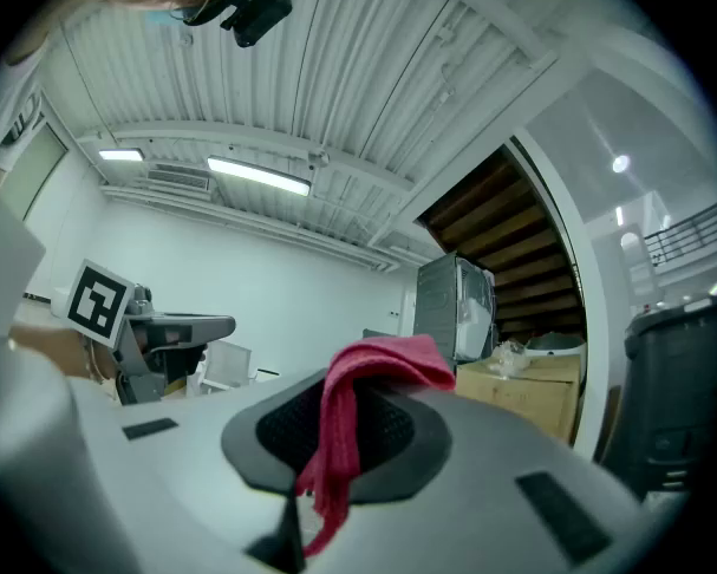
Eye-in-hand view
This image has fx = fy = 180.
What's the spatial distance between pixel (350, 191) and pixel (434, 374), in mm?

2358 millimetres

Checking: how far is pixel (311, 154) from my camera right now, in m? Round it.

1.26 metres

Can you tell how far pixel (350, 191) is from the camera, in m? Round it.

2.09 metres

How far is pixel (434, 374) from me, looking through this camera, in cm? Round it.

10 centimetres

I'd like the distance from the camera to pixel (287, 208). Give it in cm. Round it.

251 centimetres

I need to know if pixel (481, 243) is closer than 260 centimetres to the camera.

yes

